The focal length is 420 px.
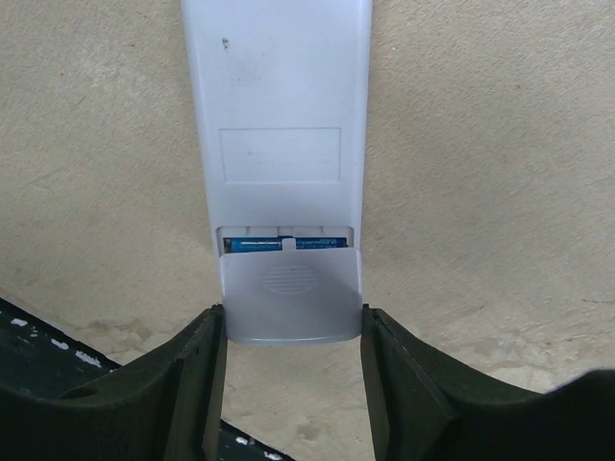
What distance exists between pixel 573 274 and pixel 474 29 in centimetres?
10.8

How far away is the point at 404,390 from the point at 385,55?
0.340ft

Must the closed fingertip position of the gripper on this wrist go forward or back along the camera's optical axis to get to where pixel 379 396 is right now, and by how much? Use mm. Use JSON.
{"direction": "back", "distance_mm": 40}

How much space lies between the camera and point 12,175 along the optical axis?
158 millimetres

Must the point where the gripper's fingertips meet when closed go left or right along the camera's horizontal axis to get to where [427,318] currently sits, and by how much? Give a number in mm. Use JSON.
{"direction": "right", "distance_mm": 57}

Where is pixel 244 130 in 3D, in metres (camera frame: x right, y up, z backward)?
(-0.020, 0.031, -0.130)

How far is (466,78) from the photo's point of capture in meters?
0.139

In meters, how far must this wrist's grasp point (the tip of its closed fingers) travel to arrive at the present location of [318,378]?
0.072

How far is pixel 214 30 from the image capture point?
11.7 cm

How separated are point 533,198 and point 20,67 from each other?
189mm

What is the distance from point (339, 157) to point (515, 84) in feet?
0.212

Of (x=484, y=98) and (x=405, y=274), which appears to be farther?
(x=405, y=274)

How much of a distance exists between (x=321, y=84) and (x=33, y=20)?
9.6 centimetres

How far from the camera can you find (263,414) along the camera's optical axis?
0.217m

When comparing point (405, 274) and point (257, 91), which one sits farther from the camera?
point (405, 274)

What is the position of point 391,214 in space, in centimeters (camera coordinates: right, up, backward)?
(3.2, 0.6, -16.2)

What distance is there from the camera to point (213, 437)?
0.362 feet

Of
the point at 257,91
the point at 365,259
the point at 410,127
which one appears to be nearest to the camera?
the point at 257,91

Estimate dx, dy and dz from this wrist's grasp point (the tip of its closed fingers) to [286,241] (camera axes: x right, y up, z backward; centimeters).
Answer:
(-0.3, 2.4, 0.6)

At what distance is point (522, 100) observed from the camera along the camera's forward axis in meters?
0.142

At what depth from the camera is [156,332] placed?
19.3 cm

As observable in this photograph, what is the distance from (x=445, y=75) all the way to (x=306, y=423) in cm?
17.9

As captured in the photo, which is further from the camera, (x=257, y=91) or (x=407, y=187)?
(x=407, y=187)

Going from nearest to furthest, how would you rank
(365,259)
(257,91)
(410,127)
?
(257,91) → (410,127) → (365,259)

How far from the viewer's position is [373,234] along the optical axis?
0.545ft

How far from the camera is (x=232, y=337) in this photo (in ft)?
0.476

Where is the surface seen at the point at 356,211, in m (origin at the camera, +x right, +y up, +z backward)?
(0.016, 0.006, -0.140)
